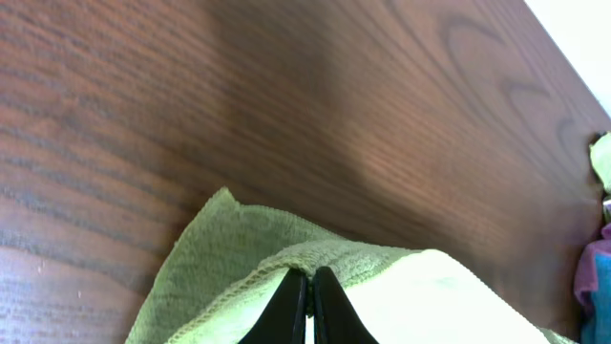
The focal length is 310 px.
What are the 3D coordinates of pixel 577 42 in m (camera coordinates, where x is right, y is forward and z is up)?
(0.331, 0.377, 0.160)

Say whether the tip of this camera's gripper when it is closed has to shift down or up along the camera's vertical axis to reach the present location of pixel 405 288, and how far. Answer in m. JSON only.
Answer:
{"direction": "down", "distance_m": 0.021}

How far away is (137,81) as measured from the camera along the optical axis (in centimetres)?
14.2

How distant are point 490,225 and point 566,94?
236 millimetres

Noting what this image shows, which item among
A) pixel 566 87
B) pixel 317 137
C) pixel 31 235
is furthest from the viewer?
pixel 566 87

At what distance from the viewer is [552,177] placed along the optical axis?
1.228 ft

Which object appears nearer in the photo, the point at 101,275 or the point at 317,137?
the point at 101,275

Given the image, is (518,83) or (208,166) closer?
(208,166)

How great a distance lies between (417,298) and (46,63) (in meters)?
0.195

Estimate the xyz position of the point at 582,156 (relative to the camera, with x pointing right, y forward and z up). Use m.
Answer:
(0.381, 0.425, 0.023)

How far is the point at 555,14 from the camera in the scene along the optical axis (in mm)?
352

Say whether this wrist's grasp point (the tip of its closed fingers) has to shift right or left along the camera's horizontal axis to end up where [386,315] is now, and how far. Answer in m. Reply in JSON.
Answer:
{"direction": "right", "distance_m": 0.040}

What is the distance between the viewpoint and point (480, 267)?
0.294 metres

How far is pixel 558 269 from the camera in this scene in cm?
38.7

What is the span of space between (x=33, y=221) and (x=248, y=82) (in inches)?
4.50

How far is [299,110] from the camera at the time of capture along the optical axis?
0.188 metres

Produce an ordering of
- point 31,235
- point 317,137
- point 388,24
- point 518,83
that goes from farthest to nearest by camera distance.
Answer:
point 518,83, point 388,24, point 317,137, point 31,235

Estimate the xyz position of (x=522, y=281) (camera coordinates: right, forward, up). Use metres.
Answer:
(0.237, 0.338, -0.120)

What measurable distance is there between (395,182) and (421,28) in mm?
125

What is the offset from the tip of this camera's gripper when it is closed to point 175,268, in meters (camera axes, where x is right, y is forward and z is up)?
(-0.051, 0.027, -0.004)

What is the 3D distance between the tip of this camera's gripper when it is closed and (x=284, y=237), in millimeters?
52

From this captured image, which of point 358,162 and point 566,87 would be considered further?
point 566,87

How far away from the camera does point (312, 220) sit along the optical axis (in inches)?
7.62

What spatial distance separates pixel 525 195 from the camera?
33.9 cm

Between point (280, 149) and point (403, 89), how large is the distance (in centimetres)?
11.5

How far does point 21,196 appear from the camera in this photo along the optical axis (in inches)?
4.79

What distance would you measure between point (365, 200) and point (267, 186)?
0.245 feet
